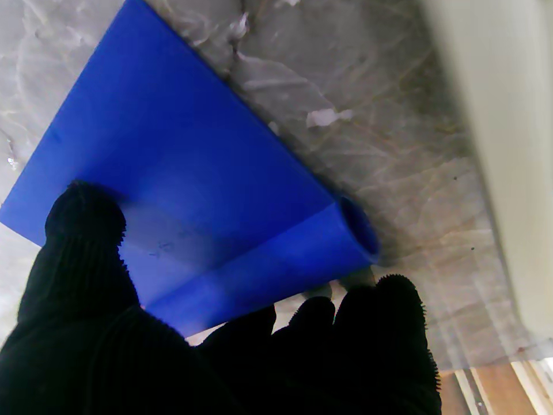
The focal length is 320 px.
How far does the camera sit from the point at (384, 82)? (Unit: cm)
8.7 cm
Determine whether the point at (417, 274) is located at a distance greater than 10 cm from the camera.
Yes
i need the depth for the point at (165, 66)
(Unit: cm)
7.7 cm
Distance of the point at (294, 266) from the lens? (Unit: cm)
11.1 cm
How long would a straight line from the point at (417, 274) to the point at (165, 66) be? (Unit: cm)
14.1 cm
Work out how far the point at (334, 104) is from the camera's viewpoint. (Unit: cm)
9.0 cm
